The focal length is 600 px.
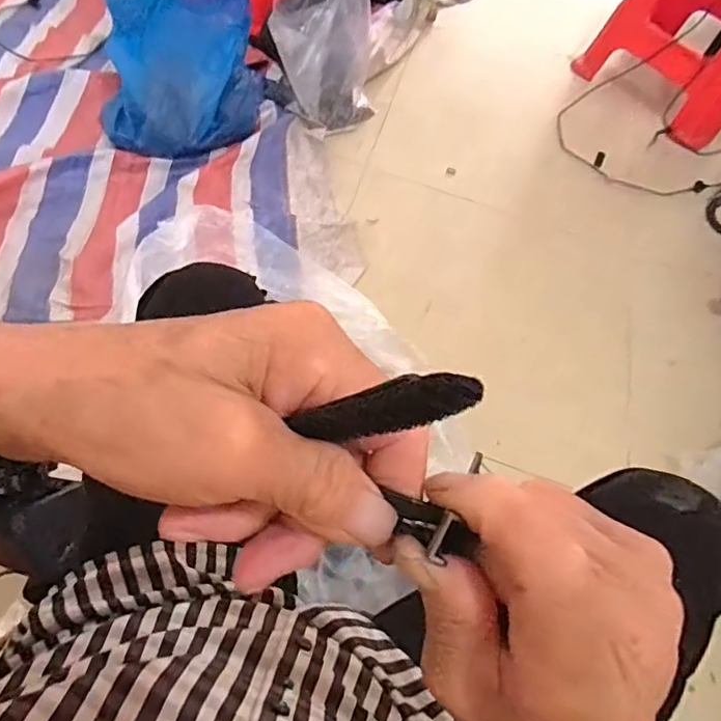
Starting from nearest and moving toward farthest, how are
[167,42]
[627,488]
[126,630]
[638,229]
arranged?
1. [126,630]
2. [627,488]
3. [167,42]
4. [638,229]

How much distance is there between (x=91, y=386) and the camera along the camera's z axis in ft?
0.460

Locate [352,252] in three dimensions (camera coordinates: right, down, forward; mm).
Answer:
(-23, -224, 1256)

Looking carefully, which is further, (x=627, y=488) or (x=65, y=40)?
(x=65, y=40)

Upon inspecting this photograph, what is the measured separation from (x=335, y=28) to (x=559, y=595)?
1.449 m

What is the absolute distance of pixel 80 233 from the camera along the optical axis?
1.140 m

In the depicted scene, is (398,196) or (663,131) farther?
(663,131)

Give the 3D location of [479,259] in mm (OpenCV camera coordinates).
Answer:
(237, -207, 1285)

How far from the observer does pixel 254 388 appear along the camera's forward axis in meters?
0.154

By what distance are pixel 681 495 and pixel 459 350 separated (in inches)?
24.69

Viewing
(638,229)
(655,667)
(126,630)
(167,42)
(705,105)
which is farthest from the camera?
(705,105)

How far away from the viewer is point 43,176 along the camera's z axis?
112.5 centimetres

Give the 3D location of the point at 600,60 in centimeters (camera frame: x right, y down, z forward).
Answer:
(66.0, -84.6, 180.9)

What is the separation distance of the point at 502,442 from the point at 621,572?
864 millimetres

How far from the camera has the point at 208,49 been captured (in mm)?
1141

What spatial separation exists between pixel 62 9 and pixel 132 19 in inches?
20.83

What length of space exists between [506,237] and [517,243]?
0.027m

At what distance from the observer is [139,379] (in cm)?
14.2

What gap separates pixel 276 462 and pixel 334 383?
0.084ft

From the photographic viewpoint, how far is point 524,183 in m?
1.515

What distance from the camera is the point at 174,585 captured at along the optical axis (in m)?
0.428

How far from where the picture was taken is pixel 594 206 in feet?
5.036

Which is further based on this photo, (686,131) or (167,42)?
(686,131)
